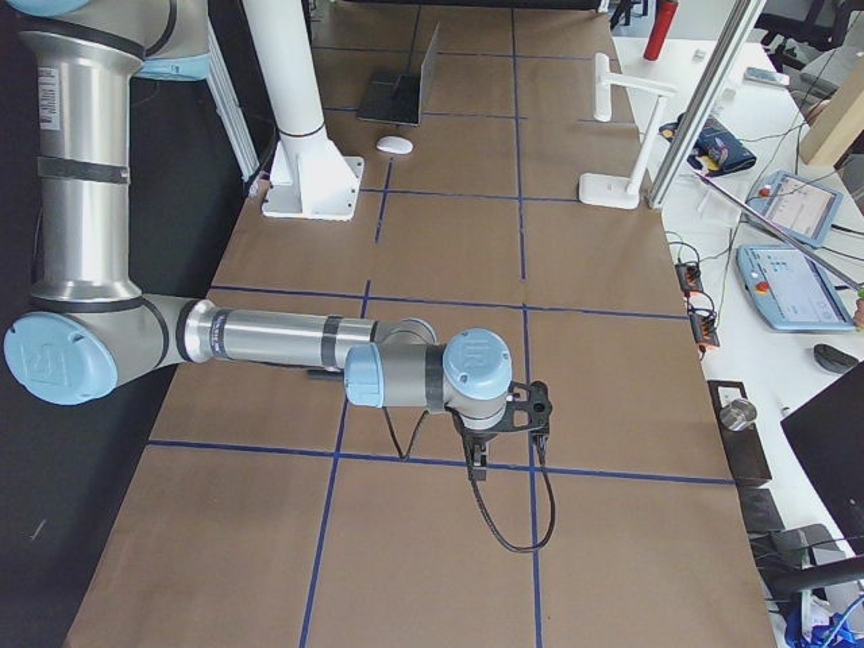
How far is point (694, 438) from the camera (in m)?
1.04
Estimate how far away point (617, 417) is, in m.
1.07
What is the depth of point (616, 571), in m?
0.90
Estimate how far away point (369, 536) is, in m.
0.93
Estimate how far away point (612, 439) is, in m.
1.04
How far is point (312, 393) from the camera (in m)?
1.10
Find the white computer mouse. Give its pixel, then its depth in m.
(393, 145), 1.575 m
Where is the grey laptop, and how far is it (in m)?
(394, 99), 1.738 m
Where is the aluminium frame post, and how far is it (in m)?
(740, 20), 1.017 m
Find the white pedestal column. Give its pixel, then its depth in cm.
(311, 177), 138.1 cm
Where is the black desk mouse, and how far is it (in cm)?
(836, 361), 124.5 cm
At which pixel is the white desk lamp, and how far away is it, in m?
(598, 189), 1.452 m
